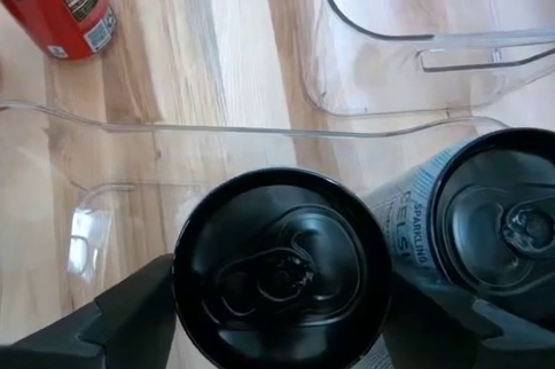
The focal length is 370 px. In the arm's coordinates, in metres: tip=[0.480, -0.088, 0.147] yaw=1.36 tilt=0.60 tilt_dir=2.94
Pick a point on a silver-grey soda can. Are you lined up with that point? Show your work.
Silver-grey soda can: pixel (279, 281)
Where the gripper would land if it went straight down: (268, 272)
Error right in the picture ≈ 0.001 m
Error up in the picture ≈ -0.003 m
Picture right, in the arm's axes = (cos(yaw), sin(yaw)) = (cos(1.36), sin(1.36)) = (0.209, 0.978)
Picture up, in the arm's axes = (-sin(yaw), cos(yaw)) = (-0.978, 0.209)
Move = error right × picture right + error up × picture up = 0.001 × (0.209, 0.978) + (-0.003) × (-0.978, 0.209) = (0.003, 0.000) m
Goal = tip + move = (0.480, -0.088) + (0.003, 0.000) = (0.483, -0.088) m
Length of the move = √(0.003² + 0.000²) = 0.003 m
Lined up (within 0.02 m)? 0.003 < 0.02, so yes
